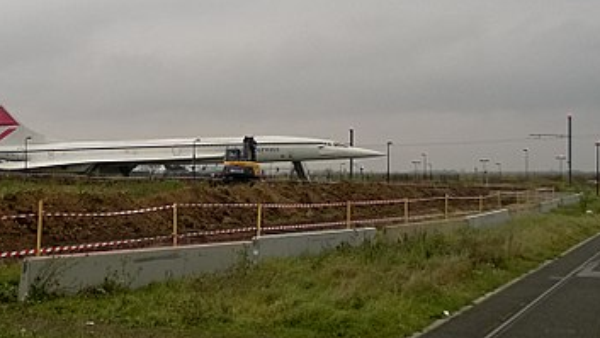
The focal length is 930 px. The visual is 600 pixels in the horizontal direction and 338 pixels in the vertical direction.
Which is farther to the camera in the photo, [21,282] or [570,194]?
[570,194]

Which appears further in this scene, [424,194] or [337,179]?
[337,179]

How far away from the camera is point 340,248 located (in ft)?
70.8

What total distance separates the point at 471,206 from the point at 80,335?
35.5 meters

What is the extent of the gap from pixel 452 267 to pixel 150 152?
59.4 metres

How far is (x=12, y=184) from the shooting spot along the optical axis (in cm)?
4621

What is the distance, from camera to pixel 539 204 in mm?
49040

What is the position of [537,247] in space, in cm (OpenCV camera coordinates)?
(676, 223, 2734)

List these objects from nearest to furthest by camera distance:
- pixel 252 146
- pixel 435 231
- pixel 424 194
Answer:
pixel 435 231, pixel 424 194, pixel 252 146

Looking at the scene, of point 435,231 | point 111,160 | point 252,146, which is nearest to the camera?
point 435,231

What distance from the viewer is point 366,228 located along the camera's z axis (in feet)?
82.8

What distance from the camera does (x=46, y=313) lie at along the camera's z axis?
40.9 ft

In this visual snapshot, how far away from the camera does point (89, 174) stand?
2954 inches

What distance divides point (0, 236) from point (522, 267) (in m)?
12.3

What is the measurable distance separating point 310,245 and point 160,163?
5476 cm

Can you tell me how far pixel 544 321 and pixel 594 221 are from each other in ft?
104

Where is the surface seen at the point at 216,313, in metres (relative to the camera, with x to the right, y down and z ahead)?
(-1.19, 2.04, 13.09)

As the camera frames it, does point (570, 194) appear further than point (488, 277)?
Yes

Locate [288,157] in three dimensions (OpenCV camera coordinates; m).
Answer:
(-0.97, -0.92, 71.42)

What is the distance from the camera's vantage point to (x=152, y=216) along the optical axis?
85.2 ft

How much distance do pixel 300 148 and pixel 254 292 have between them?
188 ft

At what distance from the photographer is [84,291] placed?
14162mm

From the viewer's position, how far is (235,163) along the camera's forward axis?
5523 centimetres
